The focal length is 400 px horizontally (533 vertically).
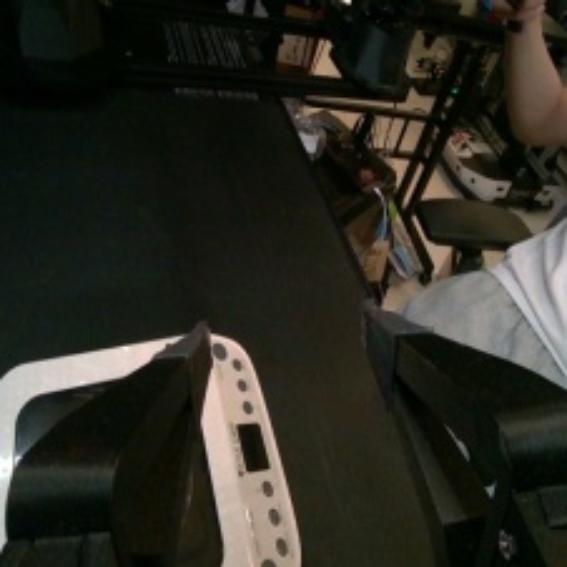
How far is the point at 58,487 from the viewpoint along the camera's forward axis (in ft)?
0.23

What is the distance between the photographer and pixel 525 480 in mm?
73

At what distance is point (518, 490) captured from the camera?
73 mm

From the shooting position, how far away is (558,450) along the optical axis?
0.239ft

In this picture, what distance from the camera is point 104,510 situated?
6.9 centimetres

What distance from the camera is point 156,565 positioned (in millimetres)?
98

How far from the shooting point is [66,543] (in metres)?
0.07

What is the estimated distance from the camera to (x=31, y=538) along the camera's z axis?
0.226 ft
